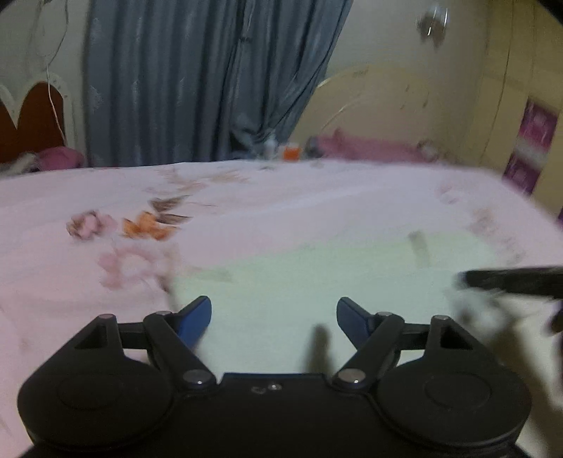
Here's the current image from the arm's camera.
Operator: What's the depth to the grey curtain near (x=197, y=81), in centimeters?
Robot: Maybe 110.6 centimeters.
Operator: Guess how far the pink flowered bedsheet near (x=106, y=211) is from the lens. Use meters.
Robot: Roughly 0.216 meters from the viewpoint.
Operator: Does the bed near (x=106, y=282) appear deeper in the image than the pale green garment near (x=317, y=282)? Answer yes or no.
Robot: No
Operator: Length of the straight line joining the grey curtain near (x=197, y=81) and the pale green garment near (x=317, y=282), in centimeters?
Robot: Looks like 129.7 centimeters.
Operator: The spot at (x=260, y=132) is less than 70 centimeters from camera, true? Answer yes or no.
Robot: No
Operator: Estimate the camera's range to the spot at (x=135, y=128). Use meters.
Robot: It's about 1.113 meters away.
